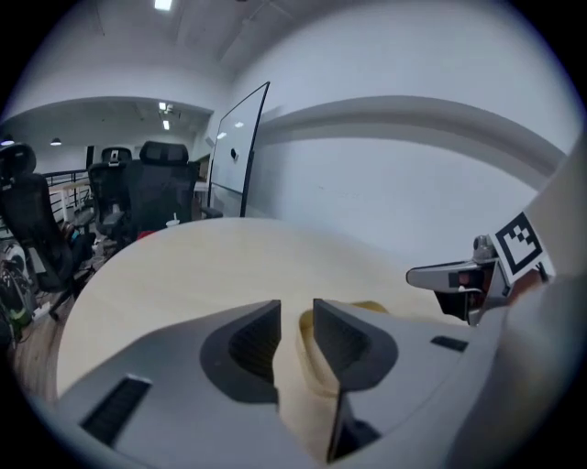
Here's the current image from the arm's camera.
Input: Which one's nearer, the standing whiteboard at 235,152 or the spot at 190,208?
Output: I'd say the spot at 190,208.
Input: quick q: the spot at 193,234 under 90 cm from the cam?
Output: Yes
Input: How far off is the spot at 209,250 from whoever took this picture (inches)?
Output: 13.8 in.
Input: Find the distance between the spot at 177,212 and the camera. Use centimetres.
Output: Maybe 81.5 cm.
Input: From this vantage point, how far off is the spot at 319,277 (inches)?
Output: About 14.1 in.
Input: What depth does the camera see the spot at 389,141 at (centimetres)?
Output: Approximately 55.6 cm.
